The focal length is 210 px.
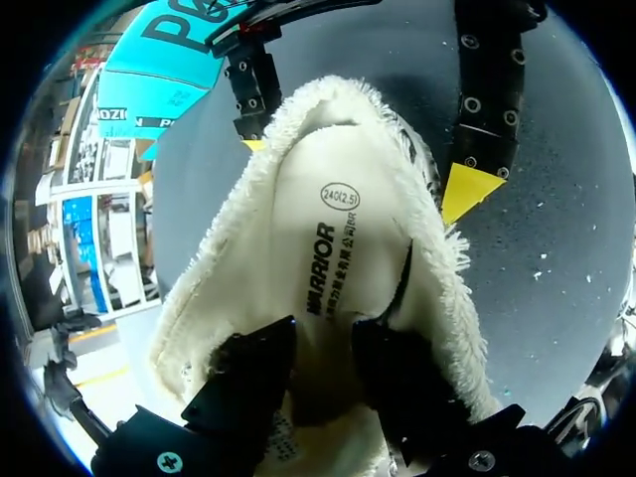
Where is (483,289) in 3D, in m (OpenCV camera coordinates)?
(0.079, 0.023, 0.080)

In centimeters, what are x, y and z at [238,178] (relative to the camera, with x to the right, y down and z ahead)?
(-7.1, -5.5, 16.0)

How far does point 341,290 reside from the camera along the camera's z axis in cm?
9.1

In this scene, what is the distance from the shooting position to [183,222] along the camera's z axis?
0.23m

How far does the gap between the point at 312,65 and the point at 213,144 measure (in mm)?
129

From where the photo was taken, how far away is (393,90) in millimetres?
89

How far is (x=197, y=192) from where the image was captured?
8.01 inches

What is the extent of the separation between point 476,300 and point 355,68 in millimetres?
151

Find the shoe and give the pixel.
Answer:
(233,259)

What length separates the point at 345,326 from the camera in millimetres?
93

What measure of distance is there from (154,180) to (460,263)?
50.0 centimetres

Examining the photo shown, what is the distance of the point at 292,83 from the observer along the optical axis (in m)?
0.12

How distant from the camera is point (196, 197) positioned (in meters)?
0.21

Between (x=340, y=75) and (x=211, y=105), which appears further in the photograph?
(x=211, y=105)

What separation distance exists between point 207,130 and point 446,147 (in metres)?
0.23

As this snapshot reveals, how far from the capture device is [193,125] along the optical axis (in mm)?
205

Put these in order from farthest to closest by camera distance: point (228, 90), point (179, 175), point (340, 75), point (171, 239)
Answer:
point (171, 239) → point (179, 175) → point (228, 90) → point (340, 75)

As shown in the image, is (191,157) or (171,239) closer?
(191,157)

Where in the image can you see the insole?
[333, 225]
